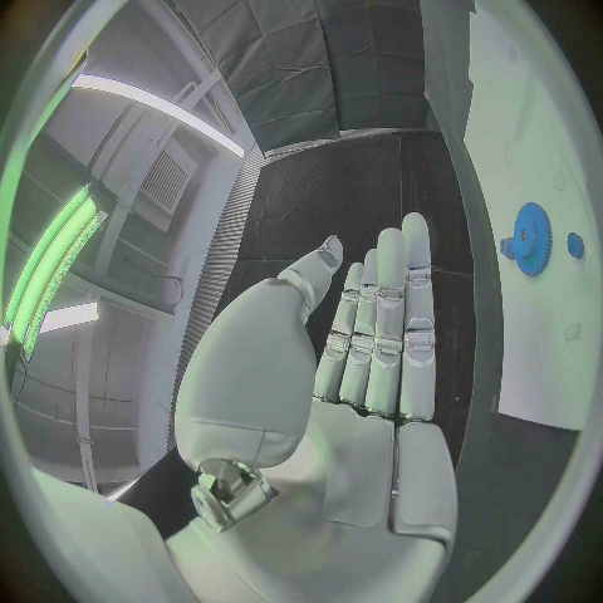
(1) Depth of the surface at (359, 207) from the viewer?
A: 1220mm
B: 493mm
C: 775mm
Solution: C: 775mm
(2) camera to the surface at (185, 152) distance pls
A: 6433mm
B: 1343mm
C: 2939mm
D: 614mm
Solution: B: 1343mm
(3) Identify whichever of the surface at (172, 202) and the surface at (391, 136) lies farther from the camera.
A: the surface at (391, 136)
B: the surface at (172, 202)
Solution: B: the surface at (172, 202)
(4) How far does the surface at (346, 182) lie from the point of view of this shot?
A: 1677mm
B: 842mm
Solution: B: 842mm
